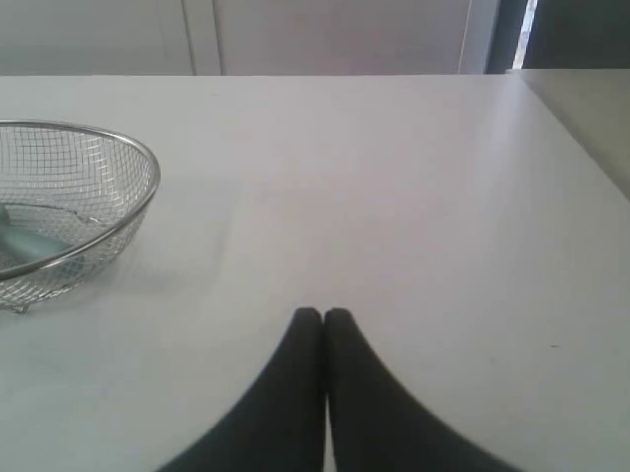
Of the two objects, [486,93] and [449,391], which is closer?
[449,391]

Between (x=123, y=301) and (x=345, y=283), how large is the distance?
0.15 metres

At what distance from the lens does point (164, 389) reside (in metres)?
0.29

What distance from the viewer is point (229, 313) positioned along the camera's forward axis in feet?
1.10

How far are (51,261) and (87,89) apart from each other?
1.515ft

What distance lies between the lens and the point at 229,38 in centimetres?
85.7

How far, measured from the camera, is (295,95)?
24.96 inches

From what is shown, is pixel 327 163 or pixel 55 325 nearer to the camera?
pixel 55 325

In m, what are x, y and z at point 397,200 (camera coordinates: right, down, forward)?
(0.074, -0.032, 0.439)

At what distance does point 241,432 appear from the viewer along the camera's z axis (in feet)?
0.23

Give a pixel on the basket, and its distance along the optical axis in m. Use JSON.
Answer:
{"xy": [147, 157], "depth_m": 0.376}

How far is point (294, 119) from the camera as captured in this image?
576mm

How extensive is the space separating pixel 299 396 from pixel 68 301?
1.026ft

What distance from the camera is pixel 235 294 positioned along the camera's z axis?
1.143 ft

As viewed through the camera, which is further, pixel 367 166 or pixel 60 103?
pixel 60 103

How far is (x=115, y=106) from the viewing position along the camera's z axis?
0.61m

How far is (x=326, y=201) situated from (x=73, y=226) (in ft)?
0.71

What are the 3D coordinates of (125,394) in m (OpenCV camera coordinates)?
(-0.107, 0.089, 0.283)
